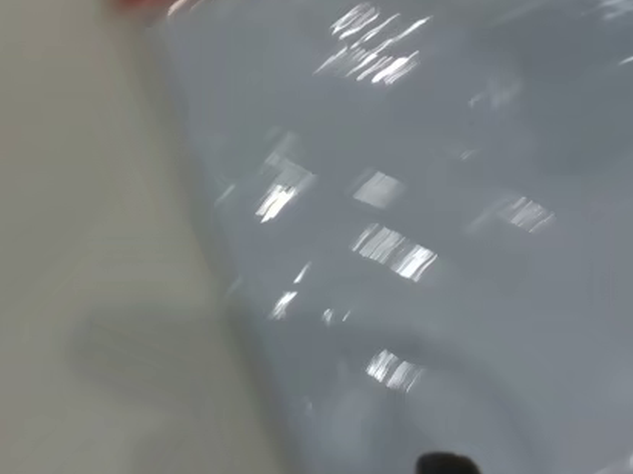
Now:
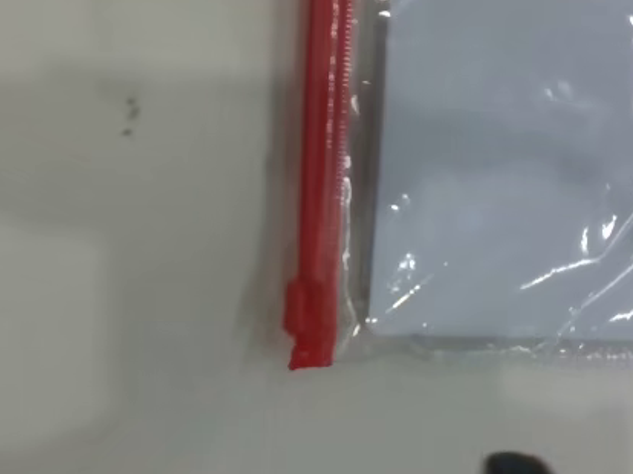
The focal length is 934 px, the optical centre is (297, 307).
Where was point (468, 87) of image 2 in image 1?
[561, 321]
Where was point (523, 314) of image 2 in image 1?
[558, 469]
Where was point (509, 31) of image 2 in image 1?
[595, 298]
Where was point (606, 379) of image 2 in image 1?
out of view
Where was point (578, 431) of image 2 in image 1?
out of view
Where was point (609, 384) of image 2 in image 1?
out of view
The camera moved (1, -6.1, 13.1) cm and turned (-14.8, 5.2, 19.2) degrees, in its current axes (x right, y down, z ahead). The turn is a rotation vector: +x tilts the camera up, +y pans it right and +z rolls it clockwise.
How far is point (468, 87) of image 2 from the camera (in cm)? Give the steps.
In image 1: (561, 321)
Lens distortion: small
Corrected for the turn = (561, 321) rotated by (14.8, -5.2, -19.2) degrees = (430, 5)
Disparity in y = 5 − 87 = -82 px
Pixels from centre = 5 − 307 = -302 px
Depth = (focal length × move down − pixels from centre × move ahead) ÷ disparity = (934 × (-6.1) − (-302) × 13.1) ÷ (-82) = (-5697.4 − (-3956.2)) ÷ (-82) = -1741.2 ÷ (-82) = 21.2 cm
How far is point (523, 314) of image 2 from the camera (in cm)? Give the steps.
In image 1: (558, 469)
Lens distortion: small
Corrected for the turn = (558, 469) rotated by (14.8, -5.2, -19.2) degrees = (468, 151)
Disparity in y = 151 − 314 = -163 px
Pixels from centre = 151 − 307 = -156 px
Depth = (focal length × move down − pixels from centre × move ahead) ÷ disparity = (934 × (-6.1) − (-156) × 13.1) ÷ (-163) = (-5697.4 − (-2043.6)) ÷ (-163) = -3653.8 ÷ (-163) = 22.4 cm
